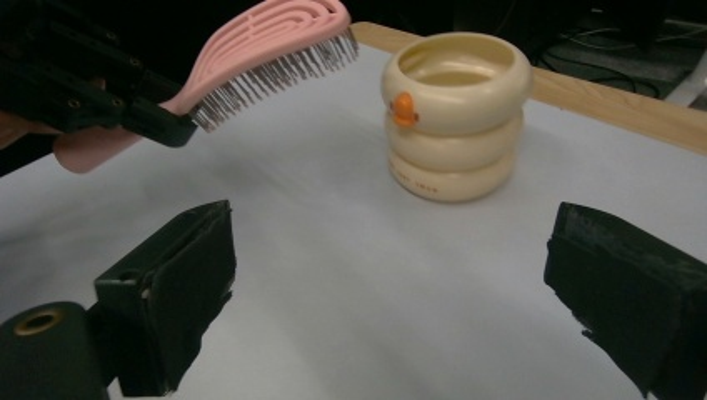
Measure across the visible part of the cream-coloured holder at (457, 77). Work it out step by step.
True span ≈ 12.7 cm
Edge pixels: (456, 34), (456, 200)
Span in pixels = 200 - 34 = 166 px
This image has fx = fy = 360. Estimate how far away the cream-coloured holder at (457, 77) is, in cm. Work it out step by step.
Distance from the camera = focal length × true span / span in pixels = 360 × 12.7 / 166 = 27.5 cm
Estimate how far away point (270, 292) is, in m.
0.255
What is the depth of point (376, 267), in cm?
25.6
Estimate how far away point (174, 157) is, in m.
0.388
